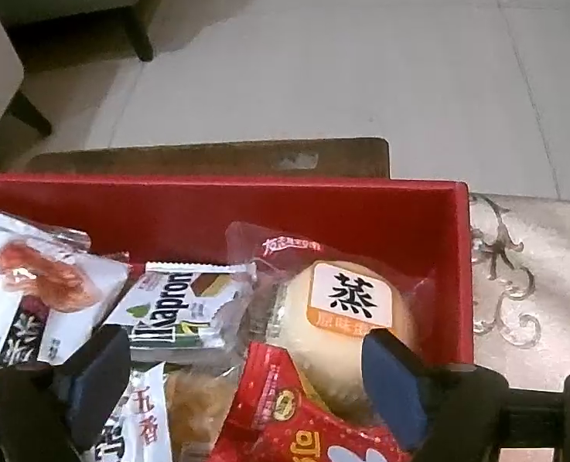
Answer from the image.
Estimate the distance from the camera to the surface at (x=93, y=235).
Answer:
28.0 cm.
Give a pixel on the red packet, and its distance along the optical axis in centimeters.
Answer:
(x=305, y=444), 17.1 cm
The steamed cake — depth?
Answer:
21.3 cm.
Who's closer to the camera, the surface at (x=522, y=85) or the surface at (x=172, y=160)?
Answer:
The surface at (x=172, y=160).
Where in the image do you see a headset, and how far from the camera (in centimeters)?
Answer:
I can't find the headset in this picture.
